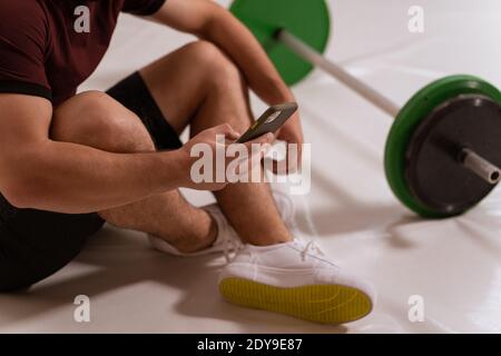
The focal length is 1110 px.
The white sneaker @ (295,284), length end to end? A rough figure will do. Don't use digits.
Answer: twenty-eight centimetres
